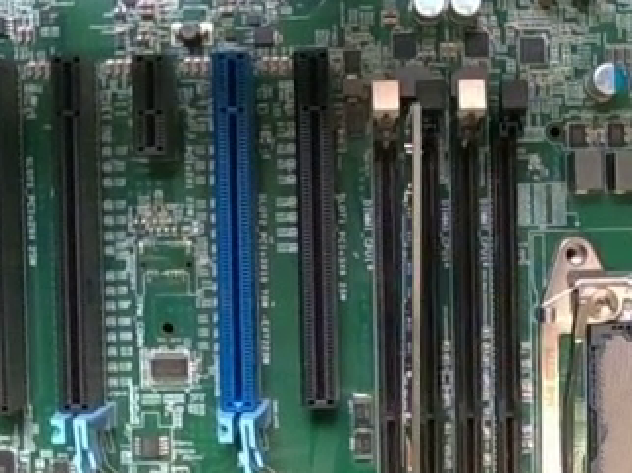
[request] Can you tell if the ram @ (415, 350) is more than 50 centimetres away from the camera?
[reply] no
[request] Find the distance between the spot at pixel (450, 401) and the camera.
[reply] Looks like 20.1 centimetres.
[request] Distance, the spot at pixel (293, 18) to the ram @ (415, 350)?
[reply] Looks like 9.2 centimetres.
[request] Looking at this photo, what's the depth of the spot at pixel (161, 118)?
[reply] Roughly 19.7 centimetres.
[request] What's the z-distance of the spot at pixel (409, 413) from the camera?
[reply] Roughly 20.1 centimetres.
